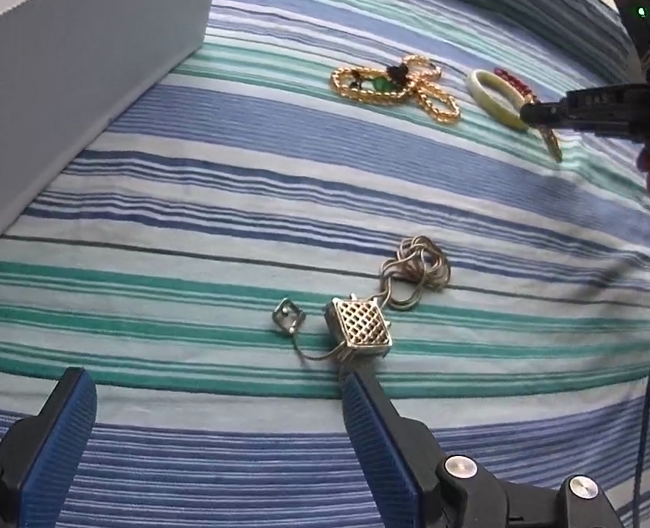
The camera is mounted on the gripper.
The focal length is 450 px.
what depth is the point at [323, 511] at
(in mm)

I'd say 149mm.

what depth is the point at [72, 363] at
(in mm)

I'd say 142mm.

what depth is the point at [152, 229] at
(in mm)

I'd say 187mm.

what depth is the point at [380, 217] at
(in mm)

I'd say 246mm.

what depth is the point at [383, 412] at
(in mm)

I'd say 101mm.

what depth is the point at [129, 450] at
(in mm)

I'd say 134mm.

